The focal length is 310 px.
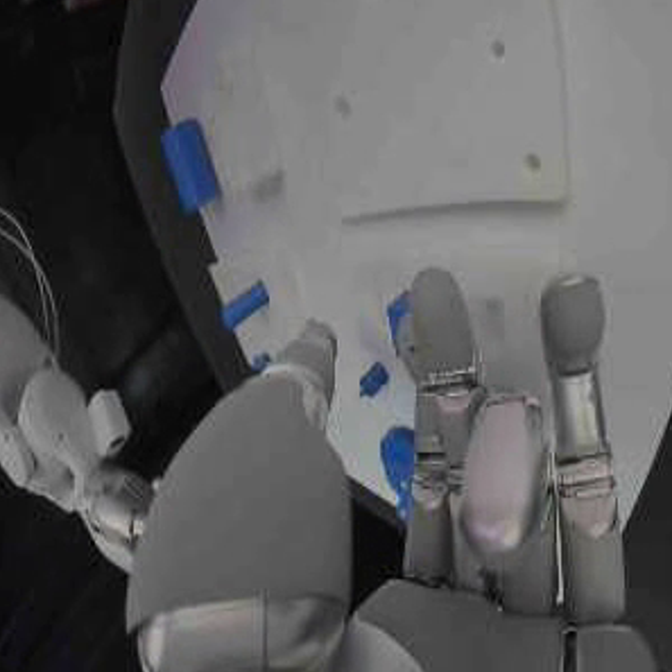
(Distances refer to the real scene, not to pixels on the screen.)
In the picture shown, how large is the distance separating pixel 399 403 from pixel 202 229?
0.910ft

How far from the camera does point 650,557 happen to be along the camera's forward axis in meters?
0.088

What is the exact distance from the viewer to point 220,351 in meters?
0.514

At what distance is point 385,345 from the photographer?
176mm

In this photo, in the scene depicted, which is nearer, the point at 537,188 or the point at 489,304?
the point at 537,188

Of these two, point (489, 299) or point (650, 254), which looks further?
point (489, 299)

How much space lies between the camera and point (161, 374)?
1.100m

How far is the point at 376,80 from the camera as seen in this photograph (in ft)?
0.357

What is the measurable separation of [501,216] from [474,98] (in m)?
0.036

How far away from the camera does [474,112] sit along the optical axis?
88mm

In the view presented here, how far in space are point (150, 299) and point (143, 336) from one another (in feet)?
0.354

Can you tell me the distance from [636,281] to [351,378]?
181 mm

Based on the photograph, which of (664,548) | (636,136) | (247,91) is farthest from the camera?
(247,91)

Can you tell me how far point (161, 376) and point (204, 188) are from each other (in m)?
1.056

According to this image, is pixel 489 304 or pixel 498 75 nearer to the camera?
pixel 498 75

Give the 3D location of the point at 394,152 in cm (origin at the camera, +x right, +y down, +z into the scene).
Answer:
(2.1, -5.9, 11.6)

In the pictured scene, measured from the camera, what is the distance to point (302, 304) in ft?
0.724

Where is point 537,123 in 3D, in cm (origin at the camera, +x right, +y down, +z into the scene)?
(5.8, -5.6, 7.5)

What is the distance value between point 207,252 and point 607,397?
0.388 meters

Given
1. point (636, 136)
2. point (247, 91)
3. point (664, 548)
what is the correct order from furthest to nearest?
point (247, 91) > point (664, 548) > point (636, 136)

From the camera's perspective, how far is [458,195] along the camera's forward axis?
0.339 ft

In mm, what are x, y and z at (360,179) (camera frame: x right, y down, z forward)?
(9, -56, 133)

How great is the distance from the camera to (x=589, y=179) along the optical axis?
74mm
